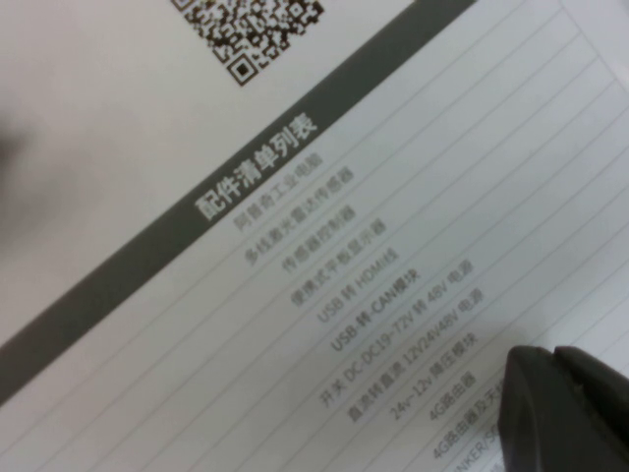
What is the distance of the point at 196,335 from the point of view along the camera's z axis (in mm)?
113

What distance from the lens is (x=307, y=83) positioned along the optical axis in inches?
4.65

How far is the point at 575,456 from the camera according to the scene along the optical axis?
75 mm

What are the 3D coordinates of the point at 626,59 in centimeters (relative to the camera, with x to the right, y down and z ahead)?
(7.0, -4.1, 13.2)

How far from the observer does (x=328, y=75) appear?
11.9 cm

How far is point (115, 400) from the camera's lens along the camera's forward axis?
11.0 centimetres

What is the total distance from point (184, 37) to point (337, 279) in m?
0.055

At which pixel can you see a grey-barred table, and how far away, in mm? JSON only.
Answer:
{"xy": [296, 197], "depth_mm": 117}

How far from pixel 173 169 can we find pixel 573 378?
7.9 cm

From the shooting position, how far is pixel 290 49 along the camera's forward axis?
118 millimetres

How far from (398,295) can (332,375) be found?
0.021 m

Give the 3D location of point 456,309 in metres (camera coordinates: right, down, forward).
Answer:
(0.030, 0.013, 0.122)

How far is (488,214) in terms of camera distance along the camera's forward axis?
0.407ft

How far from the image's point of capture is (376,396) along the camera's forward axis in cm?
11.9

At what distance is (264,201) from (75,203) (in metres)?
0.035
